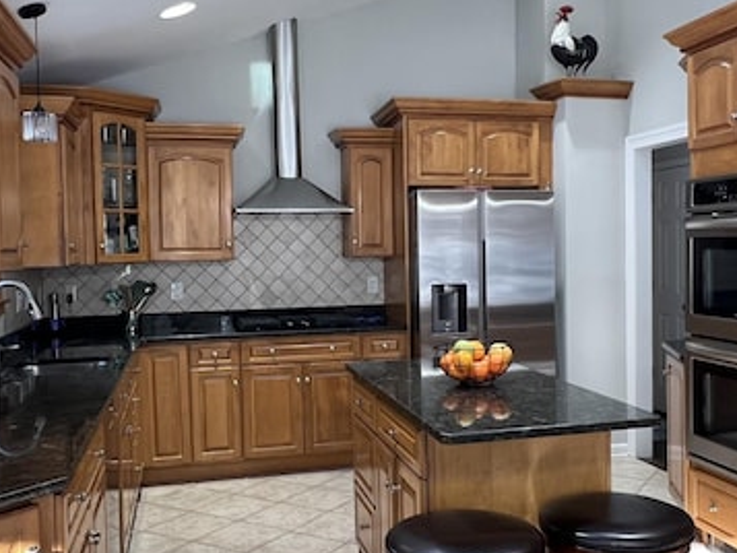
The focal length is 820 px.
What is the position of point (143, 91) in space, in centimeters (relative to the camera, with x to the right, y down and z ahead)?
(-151, -124, 554)

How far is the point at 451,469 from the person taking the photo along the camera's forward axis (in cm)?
249

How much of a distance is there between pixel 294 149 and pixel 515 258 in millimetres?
1693

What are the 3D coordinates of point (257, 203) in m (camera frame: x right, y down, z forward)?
(-0.73, -0.48, 5.38)

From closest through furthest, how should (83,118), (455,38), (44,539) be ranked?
(44,539), (83,118), (455,38)

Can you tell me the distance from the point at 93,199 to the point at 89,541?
9.56 ft

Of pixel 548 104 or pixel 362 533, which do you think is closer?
pixel 362 533

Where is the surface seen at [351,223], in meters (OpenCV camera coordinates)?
(-0.11, -0.36, 5.53)

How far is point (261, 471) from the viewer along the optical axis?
513 cm

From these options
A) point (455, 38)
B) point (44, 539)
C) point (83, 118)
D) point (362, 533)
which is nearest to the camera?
point (44, 539)

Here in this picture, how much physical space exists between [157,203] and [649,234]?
3190 mm

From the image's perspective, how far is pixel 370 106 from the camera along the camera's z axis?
19.2 ft

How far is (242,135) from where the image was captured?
5.44 metres

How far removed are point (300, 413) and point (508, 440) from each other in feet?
9.49

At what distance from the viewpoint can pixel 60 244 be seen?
172 inches

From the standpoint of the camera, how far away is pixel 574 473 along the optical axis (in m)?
2.56

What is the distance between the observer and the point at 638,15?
17.1ft

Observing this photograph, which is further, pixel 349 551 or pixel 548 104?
pixel 548 104

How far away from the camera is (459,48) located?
19.5 feet

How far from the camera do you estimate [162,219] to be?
519 cm

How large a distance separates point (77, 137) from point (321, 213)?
1672 mm

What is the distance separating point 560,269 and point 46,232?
10.2 feet

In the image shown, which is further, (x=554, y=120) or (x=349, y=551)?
(x=554, y=120)
